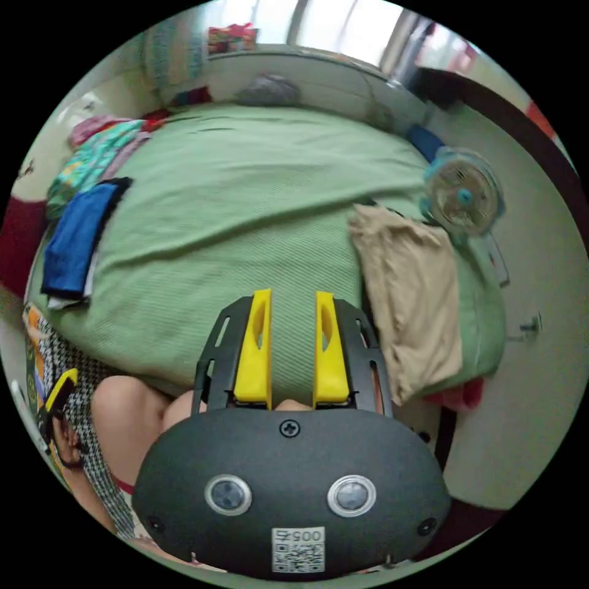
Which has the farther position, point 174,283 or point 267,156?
point 267,156

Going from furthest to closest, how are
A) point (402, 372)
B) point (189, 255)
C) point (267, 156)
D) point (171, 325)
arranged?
point (267, 156), point (189, 255), point (171, 325), point (402, 372)

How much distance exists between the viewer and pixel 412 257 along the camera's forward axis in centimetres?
29.1

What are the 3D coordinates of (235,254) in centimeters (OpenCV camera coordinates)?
(-11.3, -8.0, 30.6)

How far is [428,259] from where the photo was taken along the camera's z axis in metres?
0.309

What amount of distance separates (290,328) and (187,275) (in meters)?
0.214

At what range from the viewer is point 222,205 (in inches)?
13.11

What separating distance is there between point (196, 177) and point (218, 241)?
25.5cm

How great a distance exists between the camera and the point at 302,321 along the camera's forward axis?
0.286m

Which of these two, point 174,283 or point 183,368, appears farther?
point 174,283

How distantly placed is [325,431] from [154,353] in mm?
336

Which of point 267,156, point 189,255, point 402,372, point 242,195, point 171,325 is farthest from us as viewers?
point 267,156

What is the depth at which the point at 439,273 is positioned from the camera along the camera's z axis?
30.7cm

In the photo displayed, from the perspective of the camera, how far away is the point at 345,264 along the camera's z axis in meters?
0.325

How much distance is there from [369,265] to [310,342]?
0.171m

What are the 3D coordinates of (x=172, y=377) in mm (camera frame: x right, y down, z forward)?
(-220, 143, 239)

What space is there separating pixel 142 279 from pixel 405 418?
1254mm

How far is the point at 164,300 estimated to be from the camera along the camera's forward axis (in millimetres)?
263

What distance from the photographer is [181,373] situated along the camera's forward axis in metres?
0.240

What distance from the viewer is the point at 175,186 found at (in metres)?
0.333

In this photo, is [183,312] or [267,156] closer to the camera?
[183,312]

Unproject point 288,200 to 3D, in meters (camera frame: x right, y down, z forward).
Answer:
(-0.018, -0.224, 0.362)

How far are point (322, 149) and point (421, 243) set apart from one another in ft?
1.592
